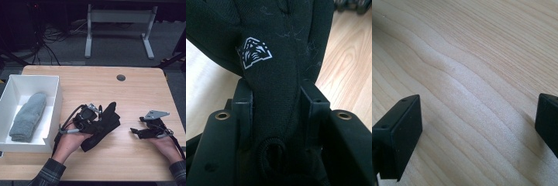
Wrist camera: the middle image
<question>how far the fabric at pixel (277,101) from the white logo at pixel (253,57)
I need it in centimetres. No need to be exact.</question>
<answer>roughly 3 centimetres</answer>
